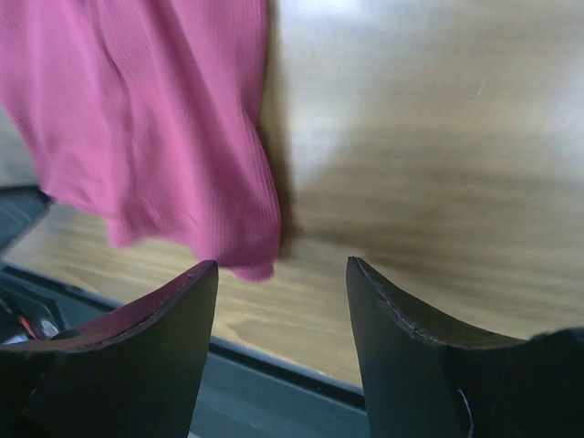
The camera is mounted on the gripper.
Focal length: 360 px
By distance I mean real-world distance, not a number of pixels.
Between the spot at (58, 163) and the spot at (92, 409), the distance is 0.193 meters.
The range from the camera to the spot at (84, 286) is 0.311 meters.
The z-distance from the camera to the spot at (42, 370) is 0.048 meters.
